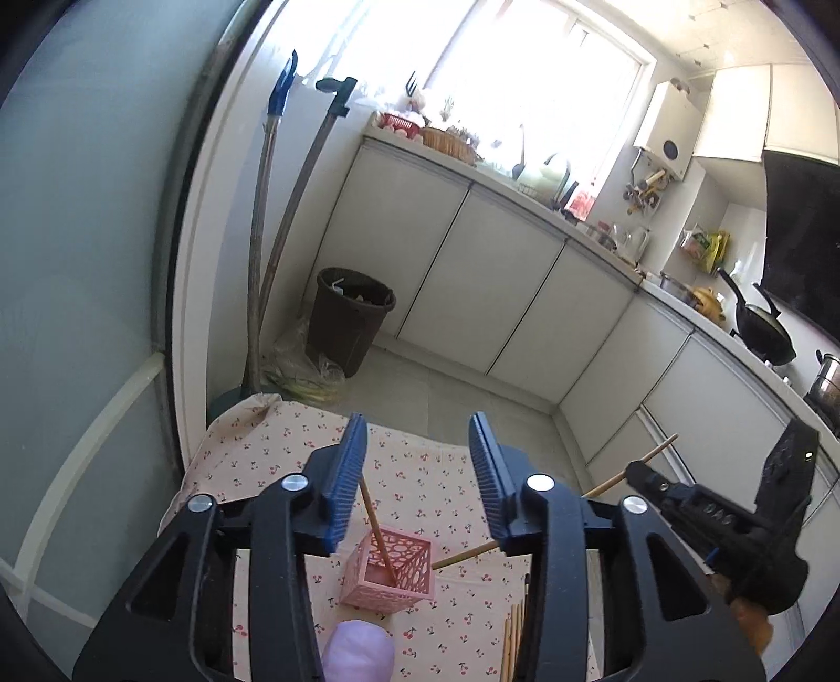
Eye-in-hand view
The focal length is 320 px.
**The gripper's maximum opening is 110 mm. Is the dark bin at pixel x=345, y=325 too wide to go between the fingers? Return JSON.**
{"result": true}

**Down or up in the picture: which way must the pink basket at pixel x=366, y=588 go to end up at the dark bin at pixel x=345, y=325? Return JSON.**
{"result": "up"}

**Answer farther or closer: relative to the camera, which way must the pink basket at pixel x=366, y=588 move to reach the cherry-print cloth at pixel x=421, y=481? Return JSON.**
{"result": "farther"}

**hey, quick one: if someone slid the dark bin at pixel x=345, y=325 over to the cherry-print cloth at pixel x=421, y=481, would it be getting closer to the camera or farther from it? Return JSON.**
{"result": "closer"}

